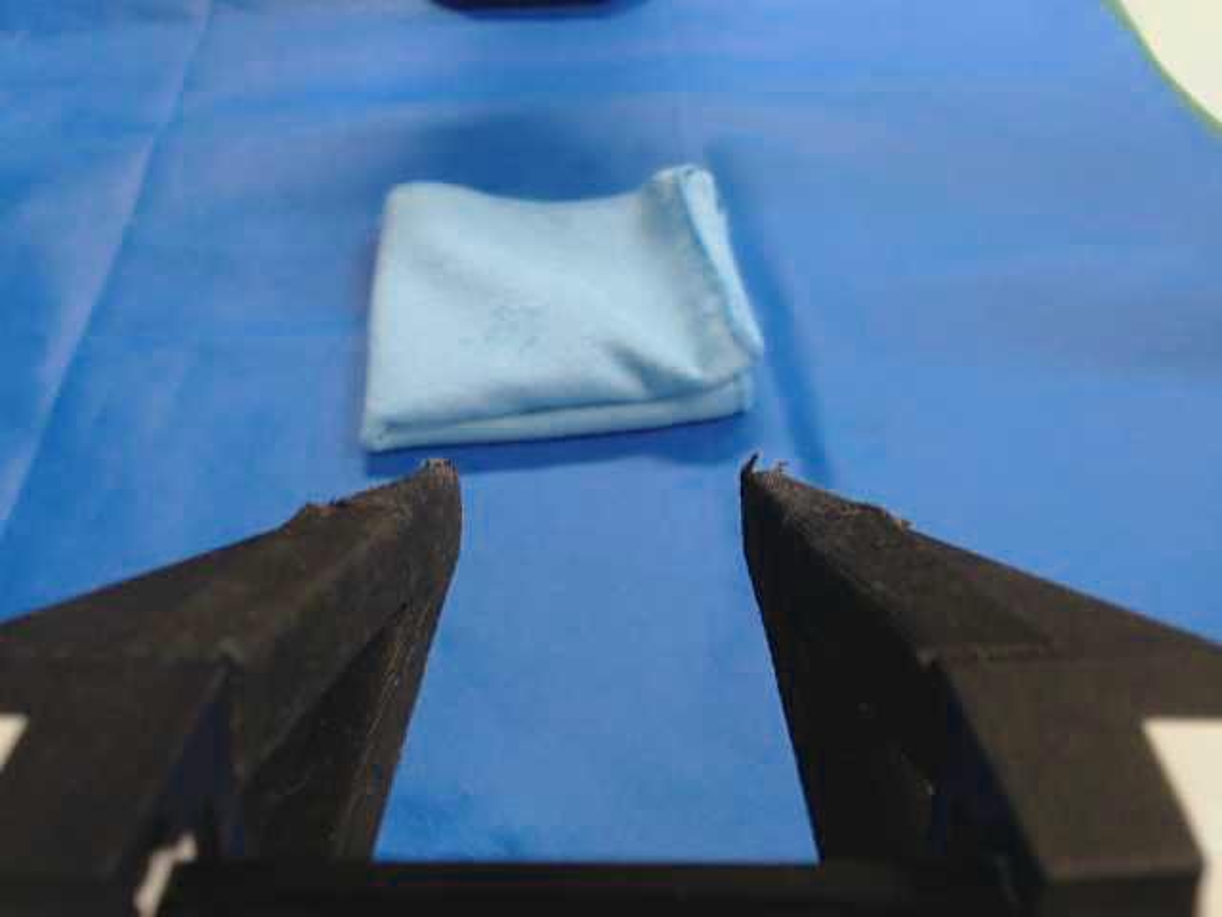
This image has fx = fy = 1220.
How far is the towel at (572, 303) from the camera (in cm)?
46.9
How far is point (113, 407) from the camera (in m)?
0.464
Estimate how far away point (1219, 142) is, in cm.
57.1
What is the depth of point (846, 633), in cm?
11.5
